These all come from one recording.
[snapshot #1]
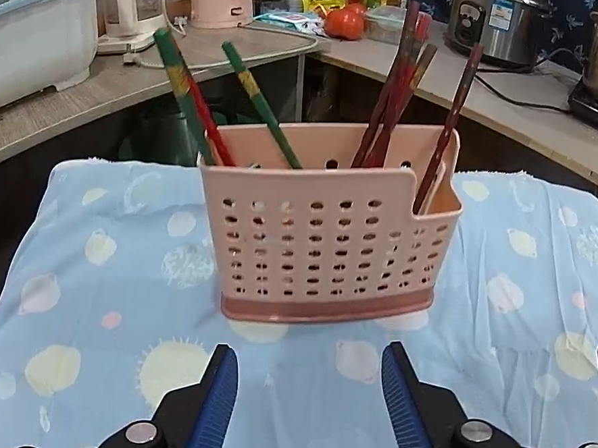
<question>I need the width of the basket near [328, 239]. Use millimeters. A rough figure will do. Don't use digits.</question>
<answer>One hundred seventy-eight millimetres</answer>
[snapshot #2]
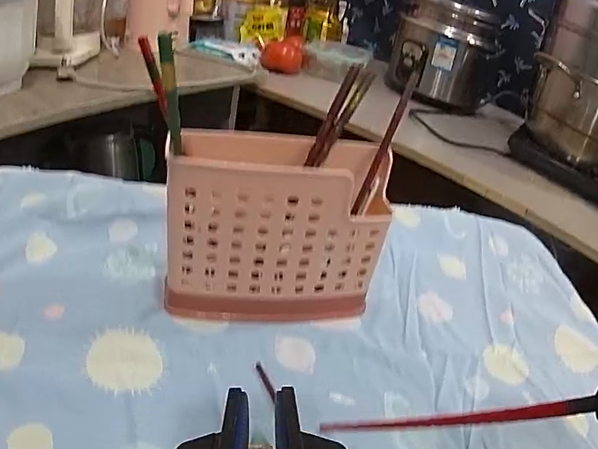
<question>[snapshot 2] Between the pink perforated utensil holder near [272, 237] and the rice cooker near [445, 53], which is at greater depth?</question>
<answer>The rice cooker</answer>
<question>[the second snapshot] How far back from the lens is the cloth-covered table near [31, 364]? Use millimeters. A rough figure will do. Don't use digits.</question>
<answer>Three hundred thirty-two millimetres</answer>
